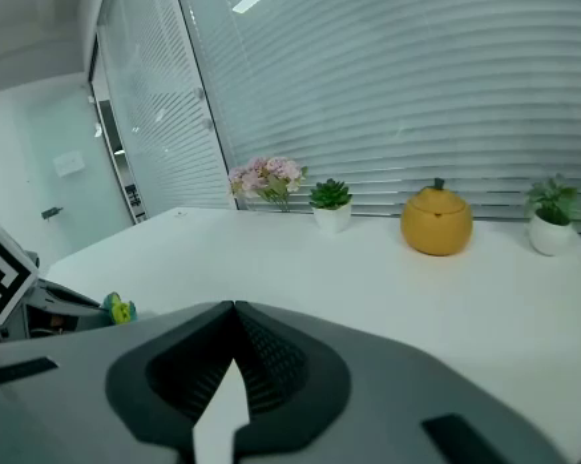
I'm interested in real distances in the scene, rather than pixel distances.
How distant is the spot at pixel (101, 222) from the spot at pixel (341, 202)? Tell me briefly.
232.2 centimeters

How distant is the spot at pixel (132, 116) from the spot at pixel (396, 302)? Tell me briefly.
133.9 centimeters

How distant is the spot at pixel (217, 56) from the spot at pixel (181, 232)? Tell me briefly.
50.5 centimeters

